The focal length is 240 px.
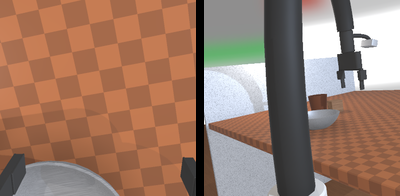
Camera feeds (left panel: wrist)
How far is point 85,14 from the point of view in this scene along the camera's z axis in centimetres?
24.0

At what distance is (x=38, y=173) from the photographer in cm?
28.2

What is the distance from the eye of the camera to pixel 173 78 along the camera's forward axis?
250mm

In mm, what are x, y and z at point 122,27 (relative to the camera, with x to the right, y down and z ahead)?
(25, -72, 240)

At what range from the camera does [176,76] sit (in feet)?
0.818

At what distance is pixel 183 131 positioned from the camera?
26.5cm

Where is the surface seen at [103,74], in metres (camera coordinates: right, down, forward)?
(0.006, -0.025, 0.256)

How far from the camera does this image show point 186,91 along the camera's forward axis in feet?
0.830

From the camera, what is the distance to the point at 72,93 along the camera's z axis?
26.4 centimetres

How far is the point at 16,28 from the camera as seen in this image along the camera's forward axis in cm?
25.0

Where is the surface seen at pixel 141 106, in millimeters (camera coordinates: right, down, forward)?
(47, 9, 262)

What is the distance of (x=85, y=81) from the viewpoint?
0.851ft
